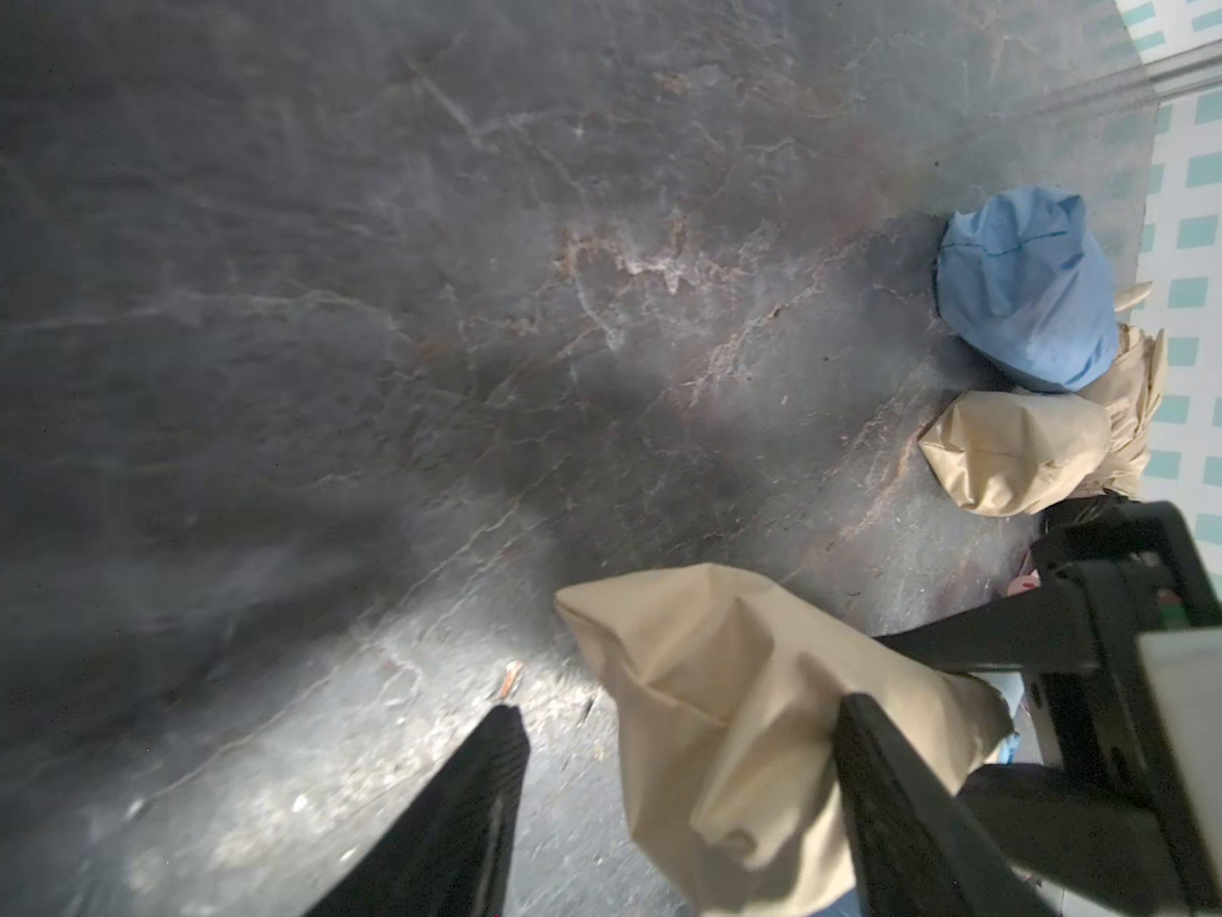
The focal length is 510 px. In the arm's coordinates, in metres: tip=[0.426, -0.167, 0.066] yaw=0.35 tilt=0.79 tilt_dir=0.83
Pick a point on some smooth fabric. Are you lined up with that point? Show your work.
Smooth fabric: at (1023, 275)
Going straight down, the gripper lands at: (549, 637)
Offset right in the image ≈ 0.202 m
Offset up in the image ≈ 0.101 m
Image right, in the arm's axes = (cos(yaw), sin(yaw)) = (cos(0.35), sin(0.35)) = (0.939, 0.343)
Image up, in the arm's axes = (-sin(yaw), cos(yaw)) = (-0.343, 0.939)
Move = offset right × image right + offset up × image up = 0.202 × (0.939, 0.343) + 0.101 × (-0.343, 0.939) = (0.155, 0.164) m
New position = tip + move = (0.426, -0.167) + (0.155, 0.164) = (0.581, -0.003) m
Length of the move = √(0.155² + 0.164²) = 0.226 m
Lined up (within 0.02 m)? 0.226 ≥ 0.02, so no
